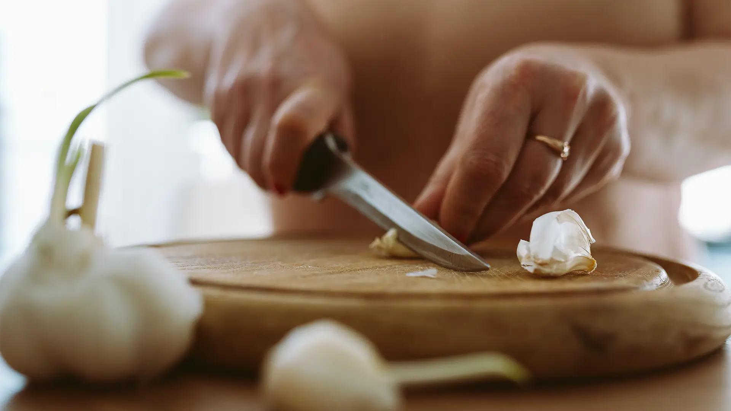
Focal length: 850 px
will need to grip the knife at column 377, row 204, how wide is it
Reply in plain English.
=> The knife at column 377, row 204: about 1.8 cm.
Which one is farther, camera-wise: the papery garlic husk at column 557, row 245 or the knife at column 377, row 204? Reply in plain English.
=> Looks like the knife.
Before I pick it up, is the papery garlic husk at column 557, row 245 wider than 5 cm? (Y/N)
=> N
